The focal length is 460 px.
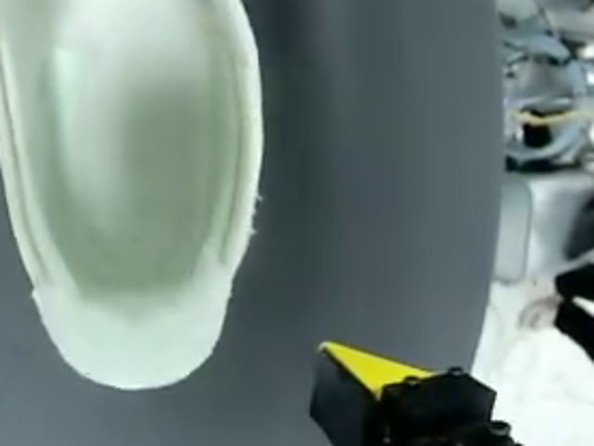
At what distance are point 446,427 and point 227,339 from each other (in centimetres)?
16.7

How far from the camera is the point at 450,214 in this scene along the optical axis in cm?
25.9

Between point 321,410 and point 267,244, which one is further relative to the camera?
point 267,244

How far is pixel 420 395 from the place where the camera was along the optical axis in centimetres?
8.3

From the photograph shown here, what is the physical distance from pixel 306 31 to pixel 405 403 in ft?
0.59

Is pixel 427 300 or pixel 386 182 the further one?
pixel 427 300

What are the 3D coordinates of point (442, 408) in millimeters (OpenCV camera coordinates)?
(29, 34, 78)

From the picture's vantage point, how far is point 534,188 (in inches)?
34.67

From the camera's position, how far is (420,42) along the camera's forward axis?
231 mm

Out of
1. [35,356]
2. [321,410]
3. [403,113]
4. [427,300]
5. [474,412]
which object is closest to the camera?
[474,412]

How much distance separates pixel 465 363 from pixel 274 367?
144mm

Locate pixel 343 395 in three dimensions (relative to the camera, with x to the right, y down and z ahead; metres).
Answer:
(0.013, 0.039, 0.100)

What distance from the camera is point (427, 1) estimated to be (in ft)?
0.75

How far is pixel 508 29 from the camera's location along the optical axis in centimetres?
89.2

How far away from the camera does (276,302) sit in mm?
233

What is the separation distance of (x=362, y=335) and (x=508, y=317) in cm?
135.3

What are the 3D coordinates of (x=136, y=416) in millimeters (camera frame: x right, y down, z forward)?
(-82, 110, 225)

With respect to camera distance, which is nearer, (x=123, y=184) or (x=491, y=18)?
(x=123, y=184)

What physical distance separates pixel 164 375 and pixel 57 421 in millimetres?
163

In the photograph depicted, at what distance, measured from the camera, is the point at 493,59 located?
25.1 centimetres

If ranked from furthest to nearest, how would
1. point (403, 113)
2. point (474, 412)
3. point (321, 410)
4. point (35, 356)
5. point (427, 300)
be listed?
1. point (427, 300)
2. point (403, 113)
3. point (35, 356)
4. point (321, 410)
5. point (474, 412)

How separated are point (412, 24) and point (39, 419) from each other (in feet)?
0.98

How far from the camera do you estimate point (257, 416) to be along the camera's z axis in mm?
248
